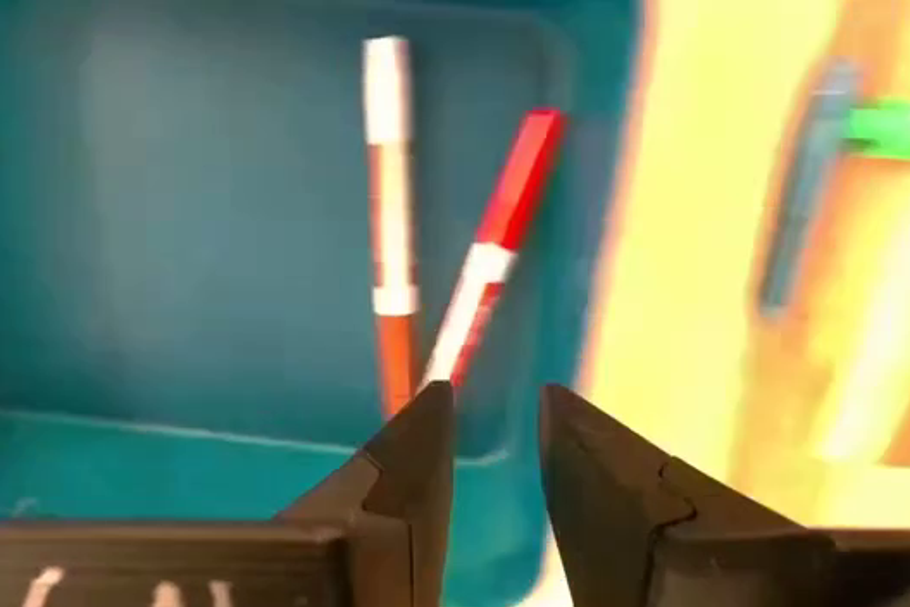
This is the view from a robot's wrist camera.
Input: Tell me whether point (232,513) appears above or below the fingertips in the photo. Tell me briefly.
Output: Point (232,513) appears below the fingertips in the photo.
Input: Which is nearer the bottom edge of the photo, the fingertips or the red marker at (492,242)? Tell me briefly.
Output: The fingertips are closer to the bottom edge than the red marker at (492,242).
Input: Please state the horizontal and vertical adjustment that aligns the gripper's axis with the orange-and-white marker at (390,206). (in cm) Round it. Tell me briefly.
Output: 3 cm left and 3 cm up, then it's aligned.
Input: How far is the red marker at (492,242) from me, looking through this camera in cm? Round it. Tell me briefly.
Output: 19 cm or so.
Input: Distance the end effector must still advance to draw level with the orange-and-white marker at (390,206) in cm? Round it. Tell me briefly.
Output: 9 cm or so.
